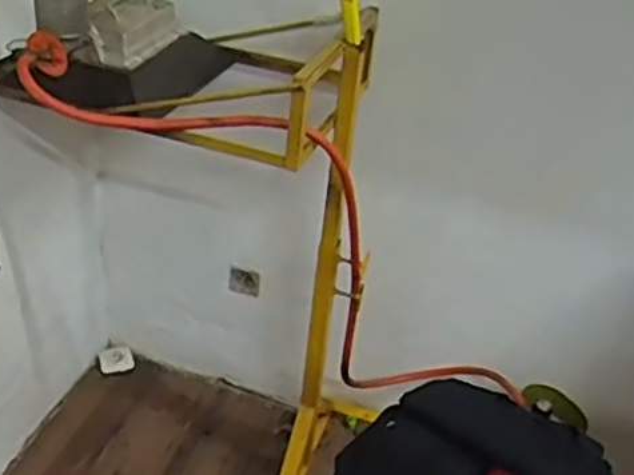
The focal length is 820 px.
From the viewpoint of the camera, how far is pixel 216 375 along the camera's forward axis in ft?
6.964

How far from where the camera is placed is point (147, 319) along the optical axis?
2094 millimetres

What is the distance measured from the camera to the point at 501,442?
106.5cm

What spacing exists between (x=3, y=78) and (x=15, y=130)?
0.153m

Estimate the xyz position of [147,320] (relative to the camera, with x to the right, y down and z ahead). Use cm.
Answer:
(-43.2, 21.2, 209.7)

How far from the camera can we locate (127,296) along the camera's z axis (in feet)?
6.793

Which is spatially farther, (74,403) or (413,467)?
(74,403)

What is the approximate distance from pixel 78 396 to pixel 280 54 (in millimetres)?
1001

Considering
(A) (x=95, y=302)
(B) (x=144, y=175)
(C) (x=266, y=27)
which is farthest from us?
(A) (x=95, y=302)

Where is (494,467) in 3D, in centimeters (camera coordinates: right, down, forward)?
(22.4, 29.1, 104.0)

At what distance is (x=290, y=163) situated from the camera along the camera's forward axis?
125.2cm

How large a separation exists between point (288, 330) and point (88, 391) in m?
0.530

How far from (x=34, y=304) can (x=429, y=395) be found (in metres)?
0.995

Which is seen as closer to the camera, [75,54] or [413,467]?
[413,467]

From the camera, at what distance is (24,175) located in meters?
1.548

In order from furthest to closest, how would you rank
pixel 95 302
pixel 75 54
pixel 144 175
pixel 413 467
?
pixel 95 302, pixel 144 175, pixel 75 54, pixel 413 467

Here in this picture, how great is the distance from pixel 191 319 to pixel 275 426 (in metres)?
0.338

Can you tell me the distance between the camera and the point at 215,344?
207.0cm

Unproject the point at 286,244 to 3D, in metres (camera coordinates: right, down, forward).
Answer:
(-0.066, 0.016, 1.778)

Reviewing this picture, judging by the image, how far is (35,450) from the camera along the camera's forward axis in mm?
1843

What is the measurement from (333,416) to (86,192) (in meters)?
0.774

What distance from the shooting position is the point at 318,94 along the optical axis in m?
1.542
